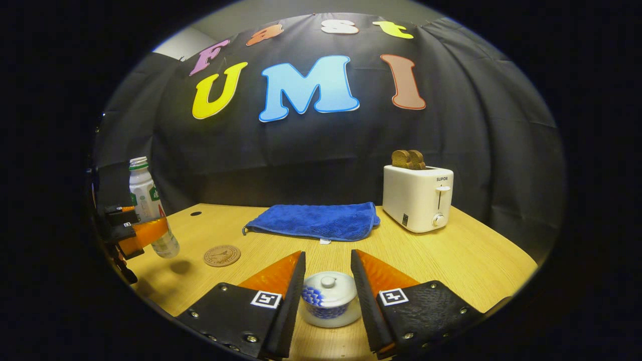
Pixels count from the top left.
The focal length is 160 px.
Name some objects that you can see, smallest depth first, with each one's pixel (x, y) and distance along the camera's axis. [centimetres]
- round wooden coaster: [223, 255], 26.7 cm
- white toaster: [420, 200], 30.9 cm
- blue towel: [351, 222], 38.1 cm
- blue letter M: [328, 73], 48.7 cm
- brown letter I: [407, 96], 49.1 cm
- yellow letter U: [202, 109], 50.2 cm

